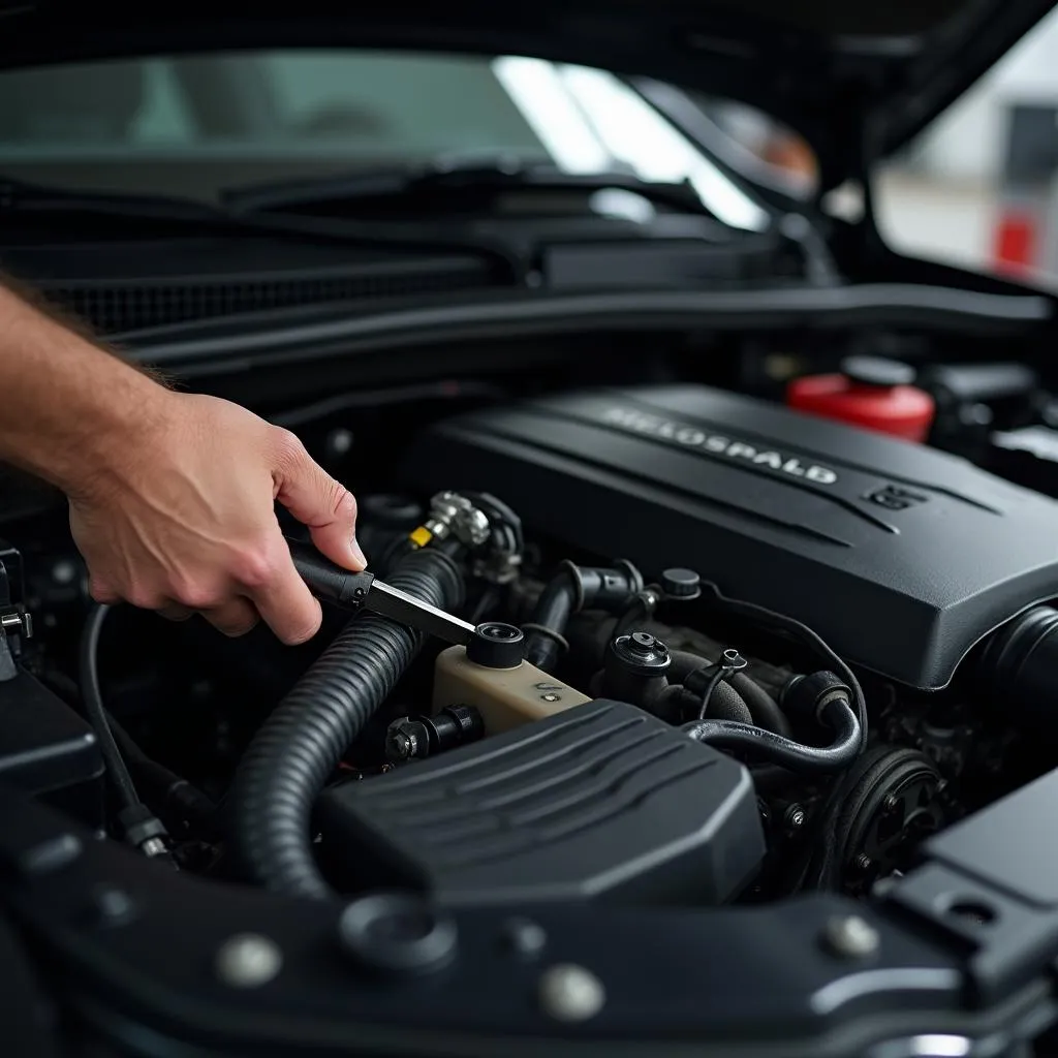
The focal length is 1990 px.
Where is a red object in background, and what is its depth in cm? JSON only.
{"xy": [868, 398], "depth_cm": 179.3}
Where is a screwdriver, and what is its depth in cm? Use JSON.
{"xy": [373, 596], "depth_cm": 133.6}
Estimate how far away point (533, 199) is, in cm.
198.3
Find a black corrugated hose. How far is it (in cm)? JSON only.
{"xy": [324, 732], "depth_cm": 123.8}
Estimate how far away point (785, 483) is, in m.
1.523
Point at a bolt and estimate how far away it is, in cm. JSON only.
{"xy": [248, 961], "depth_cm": 98.9}
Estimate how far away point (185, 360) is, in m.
1.515
